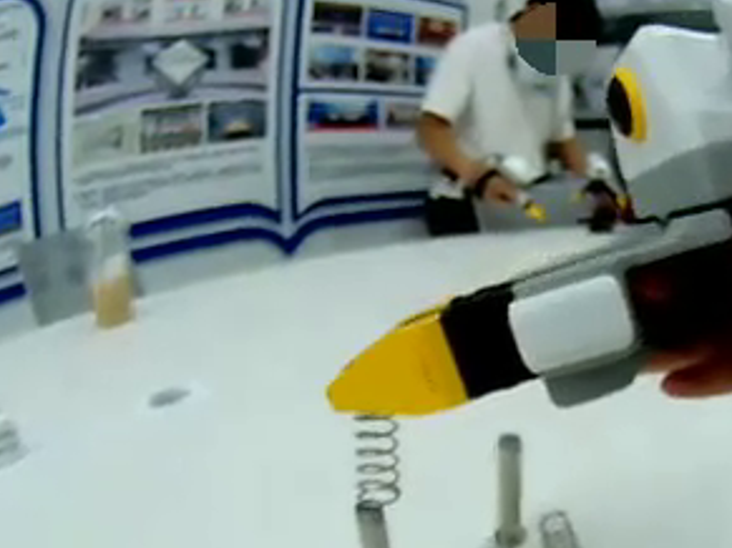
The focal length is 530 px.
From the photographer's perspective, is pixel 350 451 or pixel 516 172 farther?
pixel 516 172

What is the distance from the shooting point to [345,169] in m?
2.511

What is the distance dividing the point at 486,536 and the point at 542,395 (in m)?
0.182

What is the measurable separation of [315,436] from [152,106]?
1992 millimetres

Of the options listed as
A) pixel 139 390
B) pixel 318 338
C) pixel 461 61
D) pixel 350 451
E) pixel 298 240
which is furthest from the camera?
pixel 298 240

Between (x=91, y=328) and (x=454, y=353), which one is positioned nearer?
(x=454, y=353)

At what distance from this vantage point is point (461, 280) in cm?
84.9

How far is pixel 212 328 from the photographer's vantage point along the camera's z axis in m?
0.701

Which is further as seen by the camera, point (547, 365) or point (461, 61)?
point (461, 61)

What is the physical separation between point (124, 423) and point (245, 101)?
1.989 metres

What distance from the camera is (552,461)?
0.982 feet

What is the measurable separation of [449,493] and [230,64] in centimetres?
220.3

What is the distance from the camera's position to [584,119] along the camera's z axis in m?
2.511

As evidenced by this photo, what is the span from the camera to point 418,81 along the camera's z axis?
2.618 m

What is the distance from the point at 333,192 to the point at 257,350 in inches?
77.93

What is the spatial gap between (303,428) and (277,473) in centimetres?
6.4

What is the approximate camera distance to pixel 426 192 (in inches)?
109.48

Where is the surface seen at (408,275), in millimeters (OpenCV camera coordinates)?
(74, 3, 931)

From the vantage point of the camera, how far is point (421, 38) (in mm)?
2570

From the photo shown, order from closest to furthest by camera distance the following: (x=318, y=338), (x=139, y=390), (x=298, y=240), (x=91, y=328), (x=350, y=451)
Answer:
(x=350, y=451)
(x=139, y=390)
(x=318, y=338)
(x=91, y=328)
(x=298, y=240)

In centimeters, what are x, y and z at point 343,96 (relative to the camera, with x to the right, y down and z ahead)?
(-15.1, -82.7, 243.1)

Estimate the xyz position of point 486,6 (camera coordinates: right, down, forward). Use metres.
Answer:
(0.545, -1.548, 2.740)

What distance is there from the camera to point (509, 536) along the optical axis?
0.750ft
